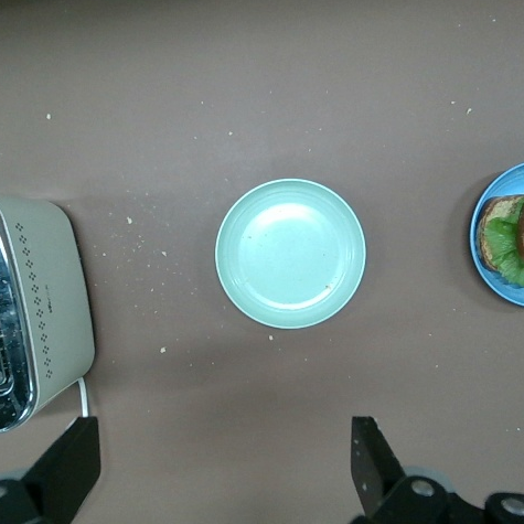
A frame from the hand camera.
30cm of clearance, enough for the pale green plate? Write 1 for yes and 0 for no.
1
